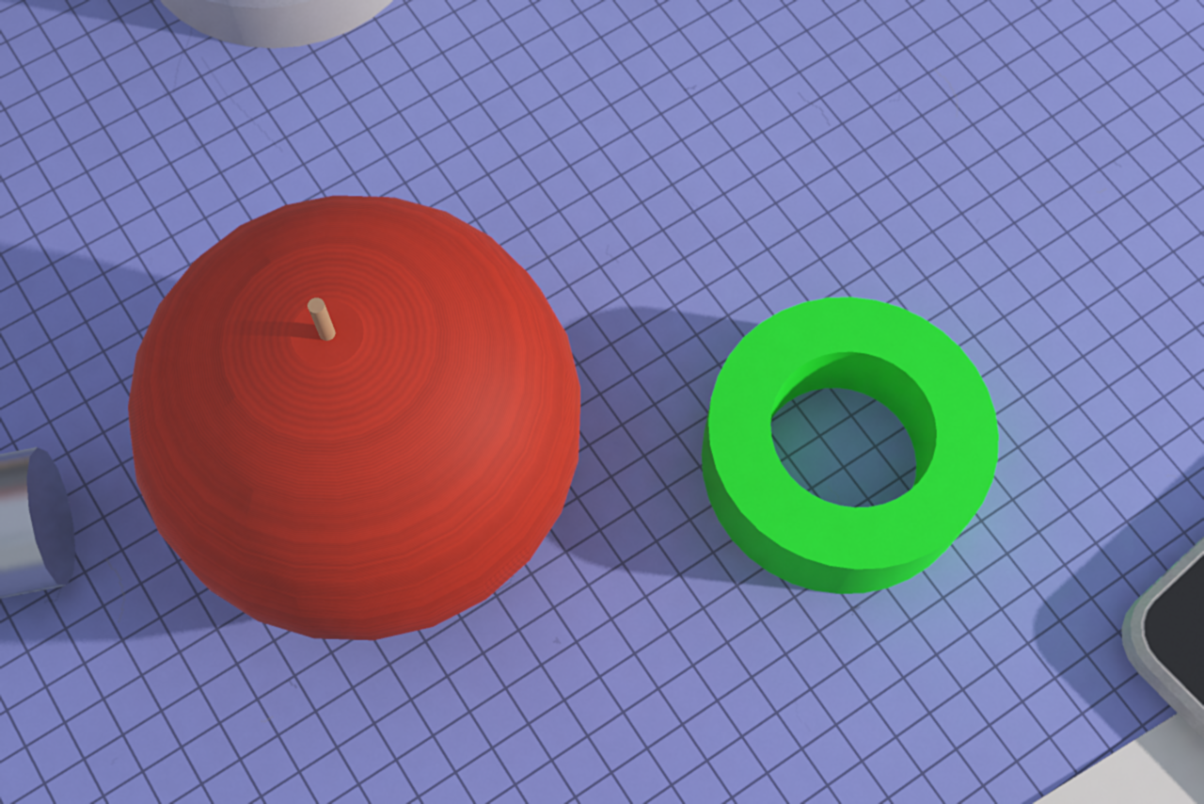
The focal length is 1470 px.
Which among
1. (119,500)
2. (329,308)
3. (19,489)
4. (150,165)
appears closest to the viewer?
(329,308)

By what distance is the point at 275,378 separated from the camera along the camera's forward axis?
0.228 m

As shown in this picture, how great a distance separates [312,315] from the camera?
8.72 inches

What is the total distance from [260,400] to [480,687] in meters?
0.083

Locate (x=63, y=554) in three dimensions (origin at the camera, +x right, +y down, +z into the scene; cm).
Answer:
(-10.4, 2.9, 28.3)

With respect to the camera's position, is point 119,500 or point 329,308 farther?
point 119,500

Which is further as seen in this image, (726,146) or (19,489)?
(726,146)

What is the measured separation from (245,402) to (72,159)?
0.126 meters

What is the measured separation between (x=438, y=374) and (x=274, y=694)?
0.286 ft

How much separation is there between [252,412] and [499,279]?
0.047 meters

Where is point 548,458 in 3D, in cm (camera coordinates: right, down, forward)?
(-0.9, 0.9, 24.6)

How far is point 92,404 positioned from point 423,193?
83 mm

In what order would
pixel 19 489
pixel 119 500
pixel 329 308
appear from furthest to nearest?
1. pixel 119 500
2. pixel 19 489
3. pixel 329 308

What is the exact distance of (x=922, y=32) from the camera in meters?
0.339

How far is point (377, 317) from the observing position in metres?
0.232

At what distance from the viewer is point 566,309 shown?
0.312 metres

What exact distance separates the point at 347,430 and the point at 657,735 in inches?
3.70

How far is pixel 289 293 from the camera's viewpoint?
0.233 m

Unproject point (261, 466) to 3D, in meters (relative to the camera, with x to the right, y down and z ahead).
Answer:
(-0.053, 0.010, 0.227)

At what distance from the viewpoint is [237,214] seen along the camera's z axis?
320mm

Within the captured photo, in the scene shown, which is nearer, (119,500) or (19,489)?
(19,489)

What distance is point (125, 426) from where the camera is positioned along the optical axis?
0.302 metres

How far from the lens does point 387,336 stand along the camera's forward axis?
231 millimetres
